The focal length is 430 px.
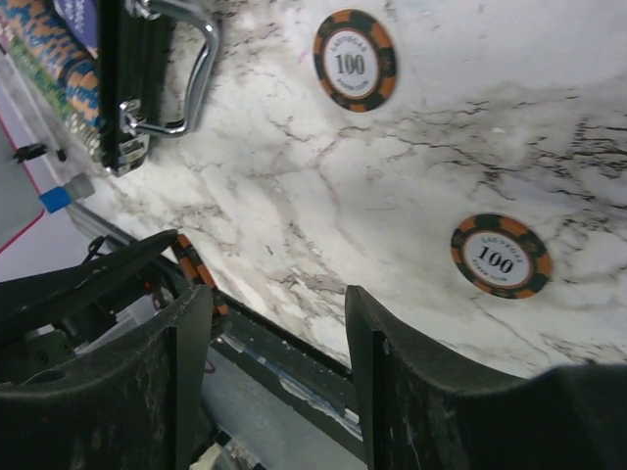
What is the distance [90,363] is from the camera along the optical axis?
0.08 metres

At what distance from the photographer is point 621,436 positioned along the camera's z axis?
0.03 metres

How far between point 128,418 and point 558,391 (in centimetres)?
6.5

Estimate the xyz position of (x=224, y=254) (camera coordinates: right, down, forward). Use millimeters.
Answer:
(-79, 17, 376)

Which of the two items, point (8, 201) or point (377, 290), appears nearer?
point (377, 290)

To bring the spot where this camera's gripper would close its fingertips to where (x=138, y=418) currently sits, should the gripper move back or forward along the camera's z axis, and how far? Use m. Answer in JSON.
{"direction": "back", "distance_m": 0.074}

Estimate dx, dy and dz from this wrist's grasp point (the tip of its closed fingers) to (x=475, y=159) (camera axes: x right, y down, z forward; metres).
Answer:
(0.072, -0.048, 0.013)

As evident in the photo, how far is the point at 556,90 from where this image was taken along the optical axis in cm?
13.0

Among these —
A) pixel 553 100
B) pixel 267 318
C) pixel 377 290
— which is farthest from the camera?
pixel 267 318

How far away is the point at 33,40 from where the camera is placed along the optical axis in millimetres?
284

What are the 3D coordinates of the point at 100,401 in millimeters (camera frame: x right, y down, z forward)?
(-31, 25, 60)

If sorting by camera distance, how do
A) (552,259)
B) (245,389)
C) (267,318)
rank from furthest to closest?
(245,389)
(267,318)
(552,259)

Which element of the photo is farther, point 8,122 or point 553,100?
point 8,122

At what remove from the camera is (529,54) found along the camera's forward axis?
13.0 centimetres

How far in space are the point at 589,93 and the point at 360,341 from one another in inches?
3.84

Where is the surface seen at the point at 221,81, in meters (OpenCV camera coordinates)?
(-0.053, -0.087, 0.241)

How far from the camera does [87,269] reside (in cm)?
16.1

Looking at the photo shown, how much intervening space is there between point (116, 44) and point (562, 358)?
0.27 meters

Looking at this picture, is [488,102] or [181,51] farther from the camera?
[181,51]

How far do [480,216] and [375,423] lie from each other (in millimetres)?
107

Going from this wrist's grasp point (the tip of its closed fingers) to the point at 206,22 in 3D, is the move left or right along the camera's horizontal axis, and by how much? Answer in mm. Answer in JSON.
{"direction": "left", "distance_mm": 41}

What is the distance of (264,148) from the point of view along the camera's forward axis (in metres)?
0.25

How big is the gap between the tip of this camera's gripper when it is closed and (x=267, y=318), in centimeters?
24.8

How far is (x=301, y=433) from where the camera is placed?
510mm

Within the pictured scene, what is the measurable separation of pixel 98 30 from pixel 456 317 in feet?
0.78

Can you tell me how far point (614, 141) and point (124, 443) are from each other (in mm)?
147

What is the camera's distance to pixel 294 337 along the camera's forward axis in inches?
14.72
